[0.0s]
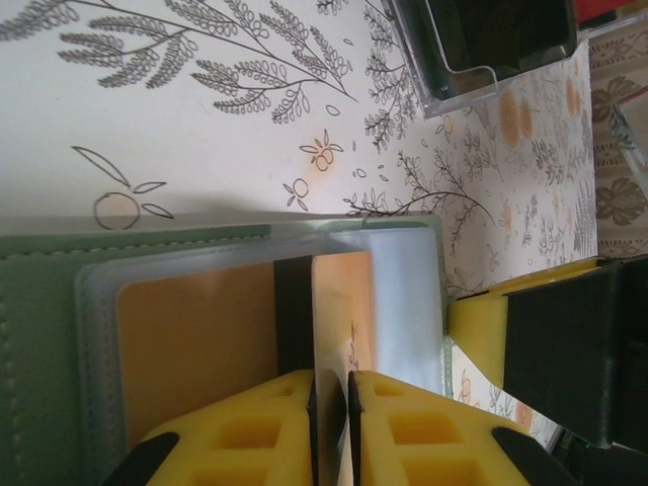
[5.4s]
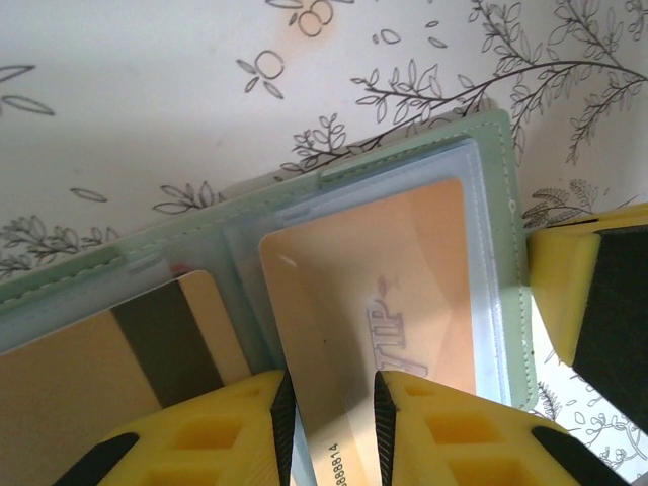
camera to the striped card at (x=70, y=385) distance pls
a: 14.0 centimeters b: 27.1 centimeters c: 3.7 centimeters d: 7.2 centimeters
d: 7.2 centimeters
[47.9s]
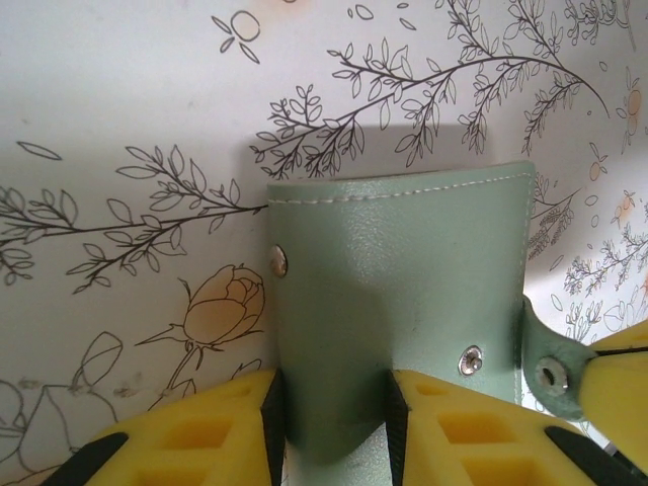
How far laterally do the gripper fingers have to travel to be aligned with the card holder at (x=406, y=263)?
right 1.5 centimeters
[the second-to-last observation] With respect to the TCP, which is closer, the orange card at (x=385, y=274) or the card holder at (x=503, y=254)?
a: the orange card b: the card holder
a: the orange card
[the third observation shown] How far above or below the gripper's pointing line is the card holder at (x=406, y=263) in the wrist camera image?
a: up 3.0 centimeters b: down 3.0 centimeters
a: up 3.0 centimeters
